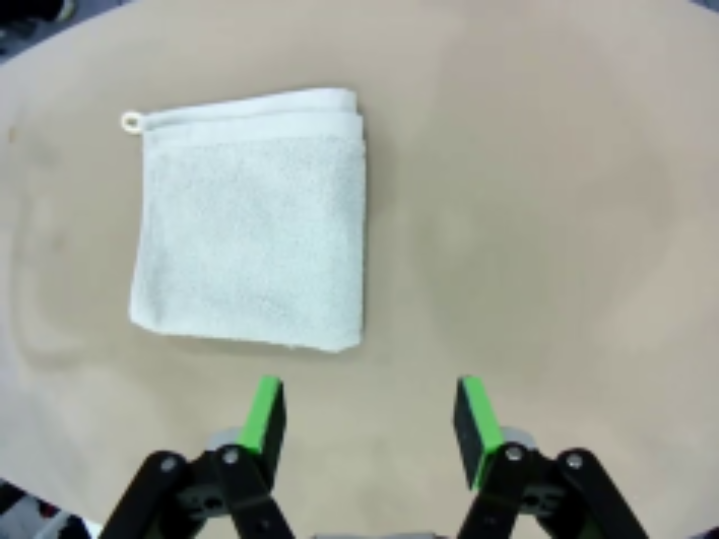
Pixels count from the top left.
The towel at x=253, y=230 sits 0.296 meters from the camera.
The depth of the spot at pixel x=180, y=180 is 0.298 meters.
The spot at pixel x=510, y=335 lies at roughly 0.293 meters from the camera.
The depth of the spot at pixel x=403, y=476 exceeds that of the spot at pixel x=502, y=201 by 0.051 meters.
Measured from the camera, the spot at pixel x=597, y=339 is 0.286 meters away.
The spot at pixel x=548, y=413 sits 0.302 meters from the camera.
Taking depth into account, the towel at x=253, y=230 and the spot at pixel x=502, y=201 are 0.184 meters apart.
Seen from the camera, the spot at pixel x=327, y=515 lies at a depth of 0.346 meters.
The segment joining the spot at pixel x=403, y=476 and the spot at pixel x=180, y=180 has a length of 0.313 meters.
